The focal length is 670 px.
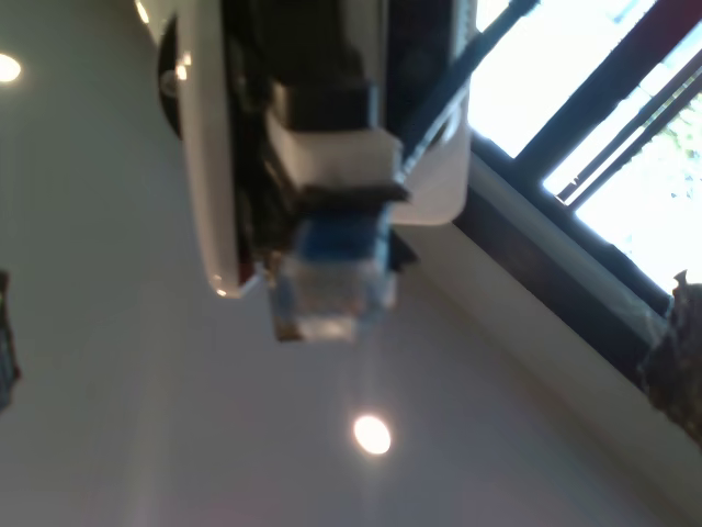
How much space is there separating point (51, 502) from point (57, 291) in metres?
0.53

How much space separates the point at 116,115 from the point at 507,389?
59.28 inches

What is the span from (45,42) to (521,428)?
6.265 ft

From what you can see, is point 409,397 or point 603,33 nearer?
point 409,397

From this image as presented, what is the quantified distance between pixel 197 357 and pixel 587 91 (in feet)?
5.51

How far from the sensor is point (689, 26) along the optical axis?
7.722 ft

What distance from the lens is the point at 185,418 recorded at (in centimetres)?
173.4

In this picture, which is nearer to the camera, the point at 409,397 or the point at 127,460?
the point at 127,460

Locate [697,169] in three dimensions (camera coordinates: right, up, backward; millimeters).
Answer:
(1333, 375, -2576)

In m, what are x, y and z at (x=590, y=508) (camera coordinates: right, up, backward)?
(0.756, -0.750, -2.101)

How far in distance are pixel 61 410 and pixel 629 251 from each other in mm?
2126

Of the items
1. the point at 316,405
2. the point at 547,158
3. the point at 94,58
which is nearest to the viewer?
the point at 316,405

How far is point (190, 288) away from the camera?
6.258 ft

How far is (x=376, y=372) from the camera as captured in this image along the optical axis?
2.02 metres

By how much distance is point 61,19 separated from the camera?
2.13 meters

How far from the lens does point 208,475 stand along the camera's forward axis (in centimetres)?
168.9

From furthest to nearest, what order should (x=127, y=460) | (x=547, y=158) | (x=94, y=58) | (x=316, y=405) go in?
(x=547, y=158), (x=94, y=58), (x=316, y=405), (x=127, y=460)

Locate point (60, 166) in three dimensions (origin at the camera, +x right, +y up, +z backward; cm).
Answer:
(-81.7, 28.9, -191.5)

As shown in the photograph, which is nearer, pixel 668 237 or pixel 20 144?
pixel 20 144

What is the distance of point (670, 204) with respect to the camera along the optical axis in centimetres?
261.6

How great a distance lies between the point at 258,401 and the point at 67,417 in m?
0.48

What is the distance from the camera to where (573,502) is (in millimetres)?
2083

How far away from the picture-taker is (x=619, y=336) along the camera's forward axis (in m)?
2.30
